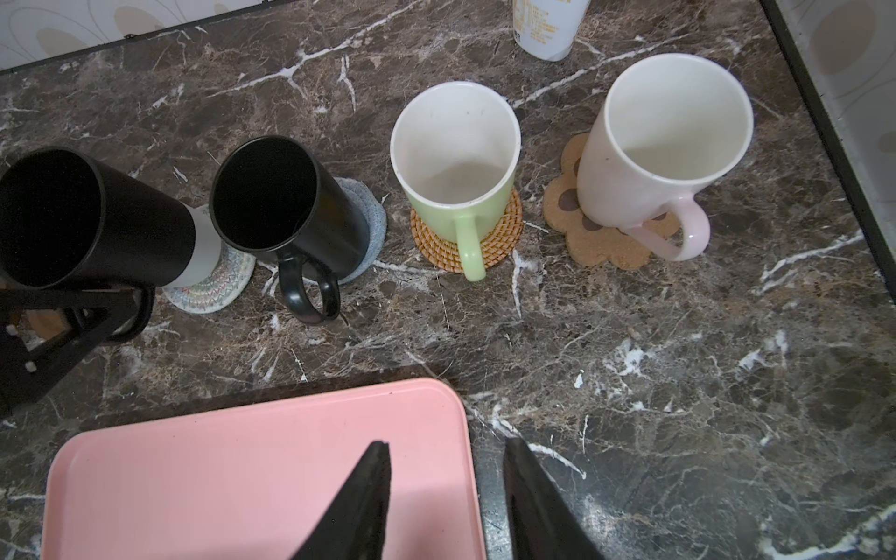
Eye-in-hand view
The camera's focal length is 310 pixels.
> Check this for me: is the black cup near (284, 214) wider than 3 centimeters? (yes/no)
Yes.
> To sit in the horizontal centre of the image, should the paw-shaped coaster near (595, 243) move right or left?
Left.
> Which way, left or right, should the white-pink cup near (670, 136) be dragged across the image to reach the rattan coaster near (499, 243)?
Left.
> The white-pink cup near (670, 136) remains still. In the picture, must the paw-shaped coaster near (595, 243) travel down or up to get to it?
Up.
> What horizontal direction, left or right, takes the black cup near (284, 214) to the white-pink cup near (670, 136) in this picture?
Right.
